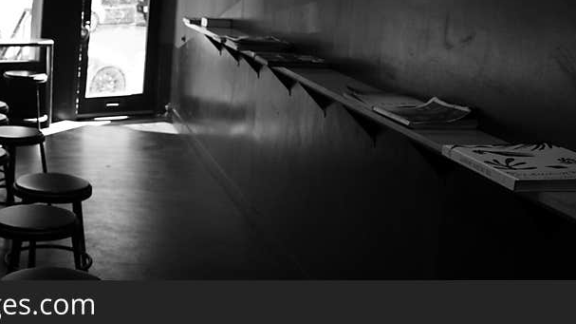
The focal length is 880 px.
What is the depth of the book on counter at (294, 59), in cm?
413.7
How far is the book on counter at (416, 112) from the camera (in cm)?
275.8
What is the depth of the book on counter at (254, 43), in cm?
473.0
